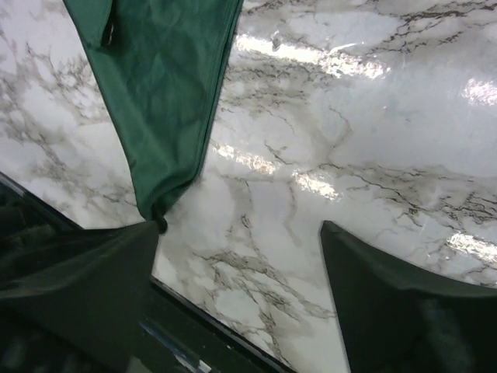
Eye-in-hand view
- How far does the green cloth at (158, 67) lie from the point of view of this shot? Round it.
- 29 cm
